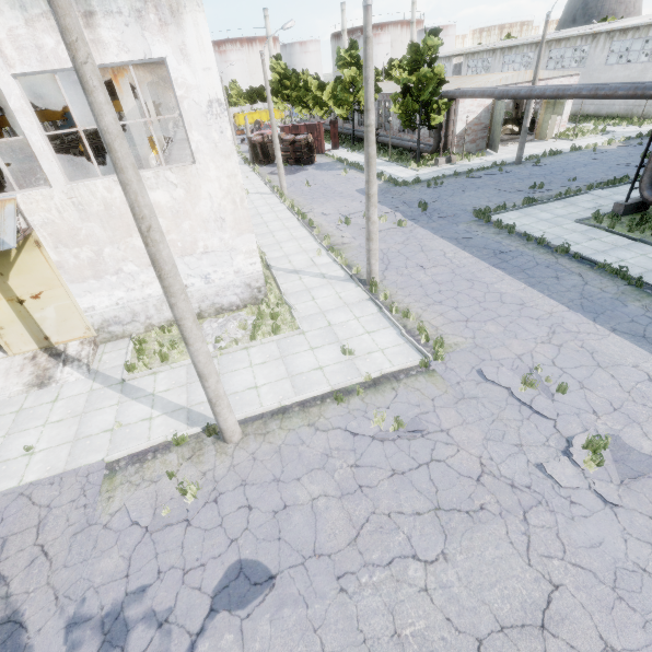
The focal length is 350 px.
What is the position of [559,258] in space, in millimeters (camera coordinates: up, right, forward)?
(2783, 9718, 14847)

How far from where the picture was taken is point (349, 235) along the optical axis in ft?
63.4

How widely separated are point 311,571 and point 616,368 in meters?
9.31

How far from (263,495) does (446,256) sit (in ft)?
42.4

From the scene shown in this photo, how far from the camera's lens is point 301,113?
5410cm

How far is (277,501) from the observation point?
24.0 feet

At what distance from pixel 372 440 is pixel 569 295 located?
9.36 m

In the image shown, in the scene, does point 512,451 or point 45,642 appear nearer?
point 45,642

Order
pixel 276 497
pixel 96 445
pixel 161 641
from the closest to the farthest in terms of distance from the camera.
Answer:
1. pixel 161 641
2. pixel 276 497
3. pixel 96 445

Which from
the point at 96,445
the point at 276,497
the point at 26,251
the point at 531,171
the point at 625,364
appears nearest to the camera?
the point at 276,497

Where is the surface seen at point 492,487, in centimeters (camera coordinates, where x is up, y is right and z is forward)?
(-331, 340, 715)

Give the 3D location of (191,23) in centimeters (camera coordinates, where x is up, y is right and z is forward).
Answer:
(792, -352, 930)

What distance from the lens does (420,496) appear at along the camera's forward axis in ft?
23.4

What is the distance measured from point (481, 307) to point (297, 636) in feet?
35.2

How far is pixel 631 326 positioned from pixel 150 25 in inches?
627

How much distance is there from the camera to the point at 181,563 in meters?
6.47

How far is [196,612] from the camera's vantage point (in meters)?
5.82

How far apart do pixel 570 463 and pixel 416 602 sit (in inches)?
172

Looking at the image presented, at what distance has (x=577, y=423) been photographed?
821 centimetres

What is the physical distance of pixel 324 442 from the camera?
842cm

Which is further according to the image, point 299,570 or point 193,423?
point 193,423

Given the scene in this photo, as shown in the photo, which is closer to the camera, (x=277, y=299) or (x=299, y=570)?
(x=299, y=570)

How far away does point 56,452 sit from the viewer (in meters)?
8.92
